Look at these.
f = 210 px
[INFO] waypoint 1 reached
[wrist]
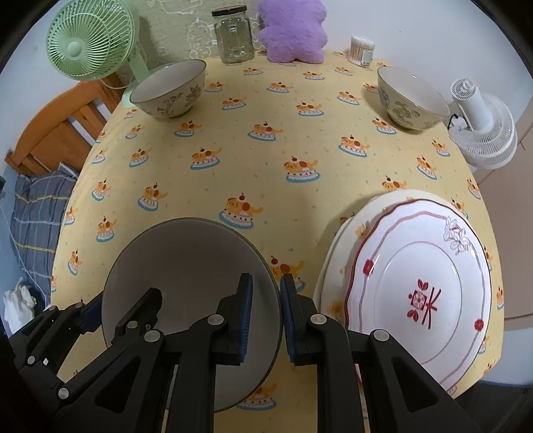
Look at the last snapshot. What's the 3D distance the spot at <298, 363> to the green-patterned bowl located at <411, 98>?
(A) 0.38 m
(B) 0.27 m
A
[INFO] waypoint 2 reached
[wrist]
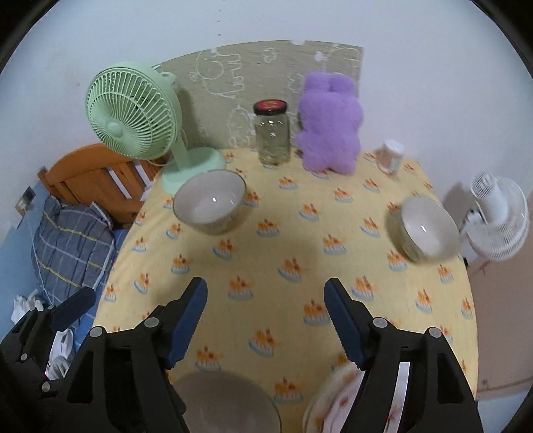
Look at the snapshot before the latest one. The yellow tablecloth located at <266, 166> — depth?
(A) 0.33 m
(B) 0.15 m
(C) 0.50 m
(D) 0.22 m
D
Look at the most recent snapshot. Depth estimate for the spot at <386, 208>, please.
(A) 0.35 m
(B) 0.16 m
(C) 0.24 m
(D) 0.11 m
A
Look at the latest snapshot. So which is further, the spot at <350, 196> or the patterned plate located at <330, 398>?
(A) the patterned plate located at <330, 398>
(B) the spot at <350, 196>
B
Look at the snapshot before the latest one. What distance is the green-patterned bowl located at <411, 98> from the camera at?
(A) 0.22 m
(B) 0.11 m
A
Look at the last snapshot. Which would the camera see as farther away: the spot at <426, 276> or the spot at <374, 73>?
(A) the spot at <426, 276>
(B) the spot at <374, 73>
B
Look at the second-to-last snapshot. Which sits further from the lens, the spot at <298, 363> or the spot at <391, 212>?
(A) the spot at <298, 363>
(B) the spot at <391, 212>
B
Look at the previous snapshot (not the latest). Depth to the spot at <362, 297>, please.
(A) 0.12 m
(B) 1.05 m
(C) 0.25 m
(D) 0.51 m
A
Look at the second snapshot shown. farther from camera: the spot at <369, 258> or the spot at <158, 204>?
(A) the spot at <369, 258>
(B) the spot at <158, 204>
B
